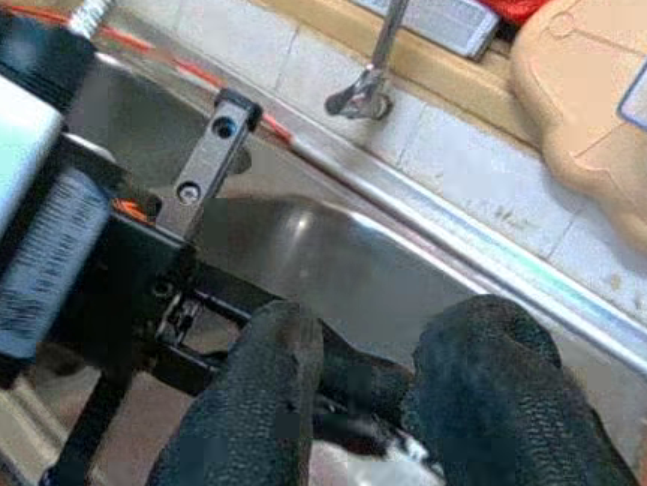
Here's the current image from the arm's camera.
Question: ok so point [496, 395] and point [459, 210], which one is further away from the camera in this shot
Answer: Point [459, 210].

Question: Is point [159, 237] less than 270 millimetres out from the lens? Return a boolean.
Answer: True

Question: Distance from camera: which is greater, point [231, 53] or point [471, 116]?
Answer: Point [231, 53].

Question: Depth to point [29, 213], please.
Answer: 103 millimetres.

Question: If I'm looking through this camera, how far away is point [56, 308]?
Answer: 109 millimetres.

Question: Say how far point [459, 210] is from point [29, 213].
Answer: 555 millimetres.

